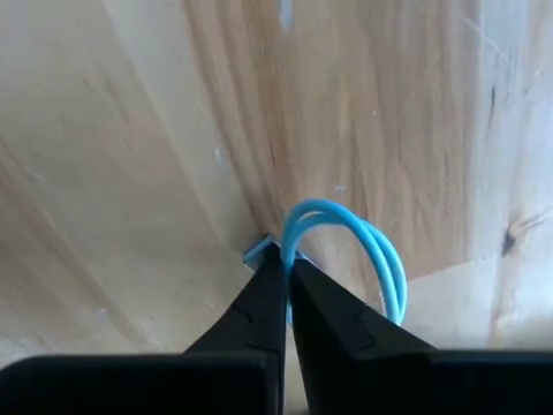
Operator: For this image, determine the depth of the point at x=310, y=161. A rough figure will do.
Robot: Close to 101 mm.
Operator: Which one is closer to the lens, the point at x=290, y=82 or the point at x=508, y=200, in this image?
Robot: The point at x=290, y=82, I think.
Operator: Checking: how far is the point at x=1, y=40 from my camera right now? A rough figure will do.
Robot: 71 mm.
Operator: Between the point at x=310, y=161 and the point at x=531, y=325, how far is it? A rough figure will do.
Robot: Looks like 139 mm.
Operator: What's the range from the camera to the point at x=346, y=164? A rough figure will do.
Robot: Somewhere near 104 mm.
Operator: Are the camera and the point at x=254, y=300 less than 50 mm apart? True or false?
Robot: false
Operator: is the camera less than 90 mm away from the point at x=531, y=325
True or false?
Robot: false
